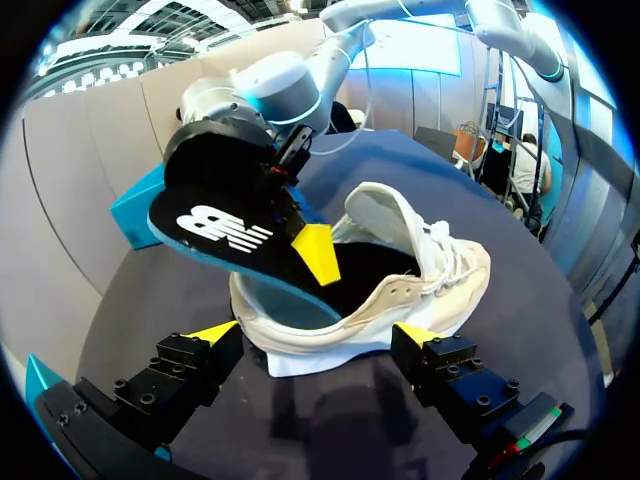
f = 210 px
The range from the camera to the shoe at 400,291 is 0.131 m.
The insole at 225,231 is at a depth of 0.115 m.
From the viewpoint of this photo, the spot at pixel 274,161 is 0.156 m away.
